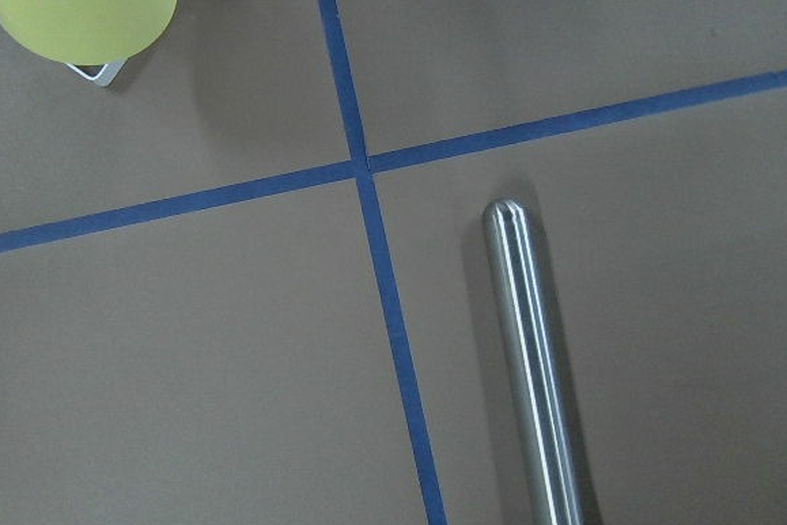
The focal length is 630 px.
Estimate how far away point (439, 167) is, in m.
0.346
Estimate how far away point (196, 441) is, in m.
0.342
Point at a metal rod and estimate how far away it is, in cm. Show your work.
Position in the image: (536, 388)
Endpoints: (509, 380), (555, 372)
Apparent size = √((555 - 509)² + (380 - 372)²) = 47 px
True size ≈ 2.4 cm
Distance = focal length · true size / apparent size = 630 · 2.4 / 47 = 32.2 cm
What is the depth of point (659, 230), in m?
0.345
